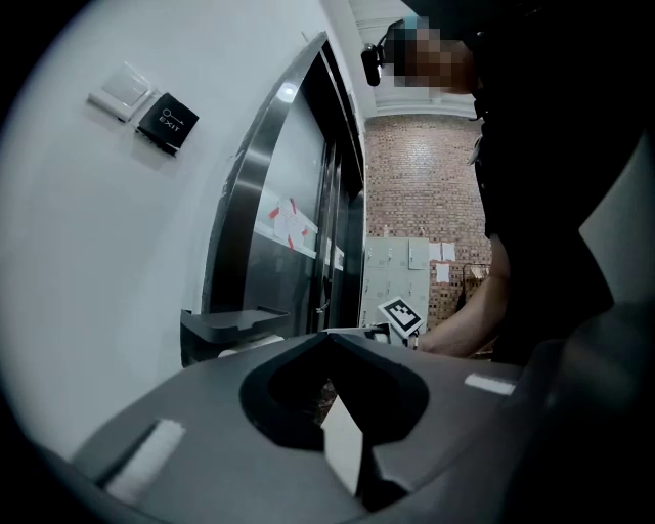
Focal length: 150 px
**Can you tell how far the surface at (367, 200) is from the camera? Round it.**
238 cm.

**Guess how far the surface at (364, 319) is from the lens. Round it.**
178 cm.

**What is the distance between the surface at (364, 319) and the surface at (362, 222), measured point to point? Round it.**
125 cm.

